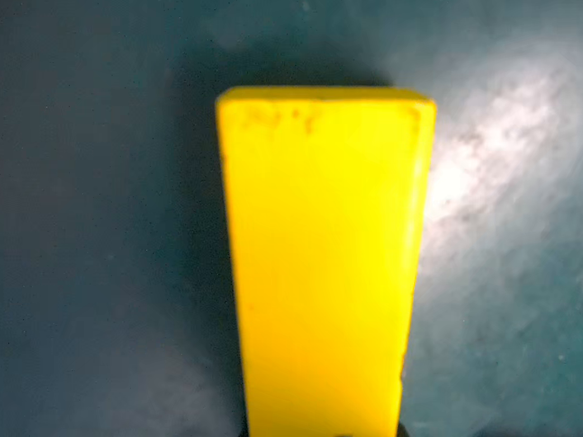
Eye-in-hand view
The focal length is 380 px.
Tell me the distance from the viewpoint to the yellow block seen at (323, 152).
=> About 0.053m.
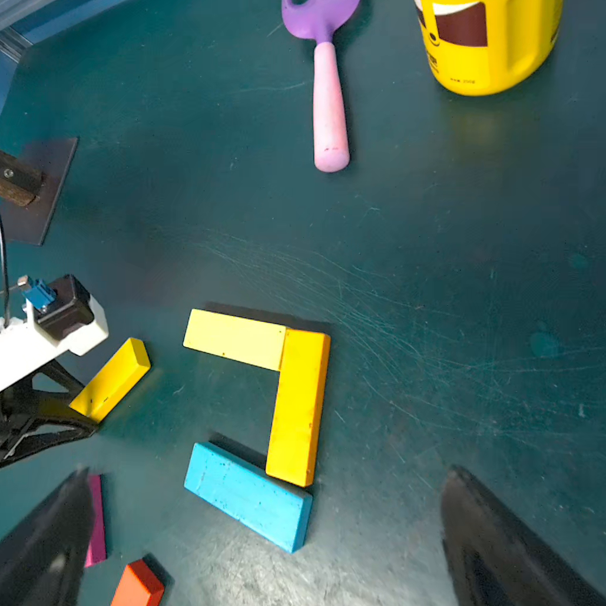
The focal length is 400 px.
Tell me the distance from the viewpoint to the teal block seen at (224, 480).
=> About 0.269m.
